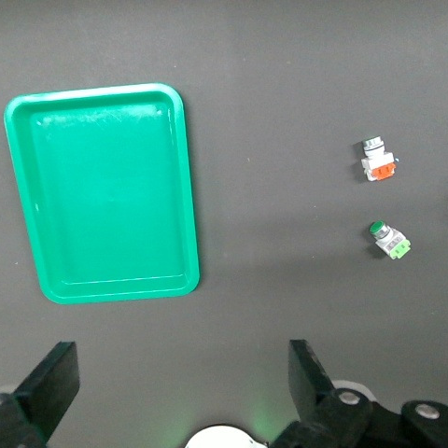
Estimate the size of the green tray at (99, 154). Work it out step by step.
Actual size ≈ 33.1 cm
Edges: (91, 89), (111, 300)
Size in the image = √((111 - 91)² + (300 - 89)²) = 212 px
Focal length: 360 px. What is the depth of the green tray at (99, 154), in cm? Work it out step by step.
Distance = focal length · actual size / size in the image = 360 · 33.1 / 212 = 56.2 cm
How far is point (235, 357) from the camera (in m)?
0.662
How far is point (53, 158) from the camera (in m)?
0.567
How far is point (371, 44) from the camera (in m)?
0.523
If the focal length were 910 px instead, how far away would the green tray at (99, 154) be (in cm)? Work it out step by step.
Distance = focal length · actual size / size in the image = 910 · 33.1 / 212 = 142.1 cm
